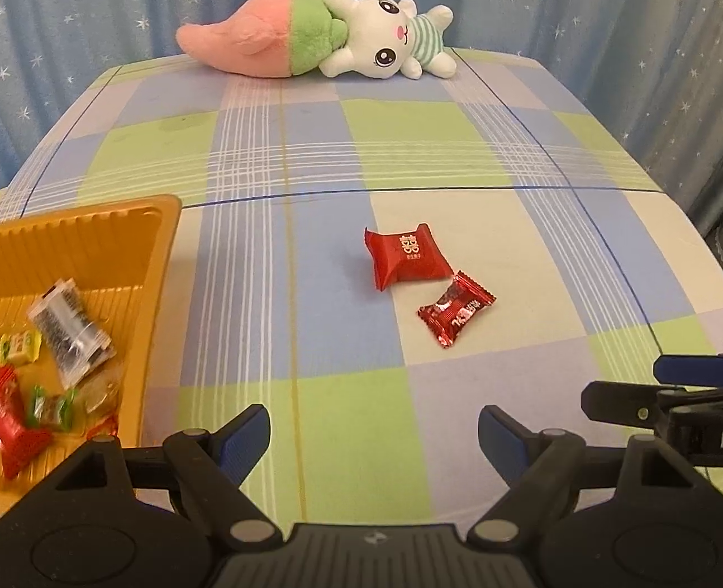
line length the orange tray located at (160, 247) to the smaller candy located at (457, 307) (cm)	19.7
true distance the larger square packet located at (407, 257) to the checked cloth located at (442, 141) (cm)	20.2
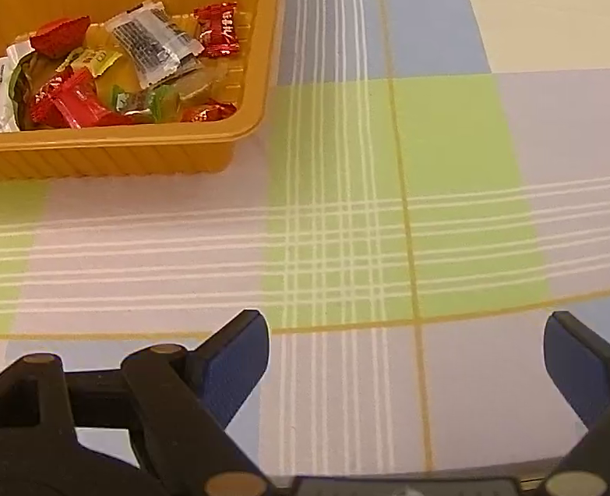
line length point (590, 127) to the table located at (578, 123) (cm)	0.8
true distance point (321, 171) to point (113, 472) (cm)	28.5
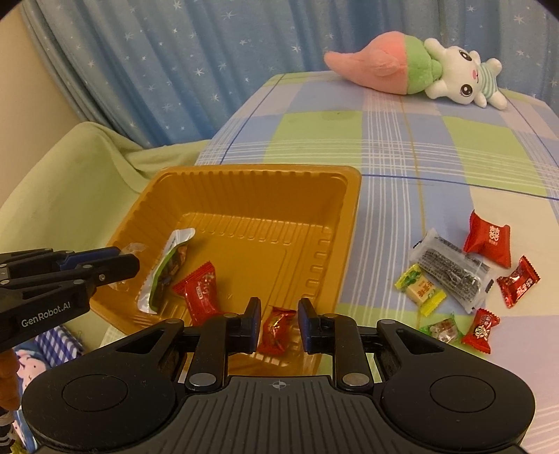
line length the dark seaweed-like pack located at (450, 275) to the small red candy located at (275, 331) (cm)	16.5
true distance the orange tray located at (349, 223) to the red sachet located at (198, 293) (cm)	15.1
